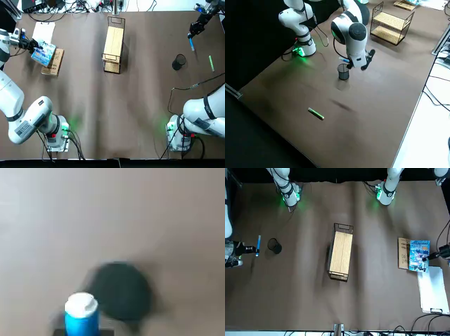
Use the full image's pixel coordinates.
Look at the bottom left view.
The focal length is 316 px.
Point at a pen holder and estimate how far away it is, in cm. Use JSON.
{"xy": [119, 292], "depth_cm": 34.7}
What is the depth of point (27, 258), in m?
0.43
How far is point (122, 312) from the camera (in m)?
0.34
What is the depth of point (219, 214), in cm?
32.0
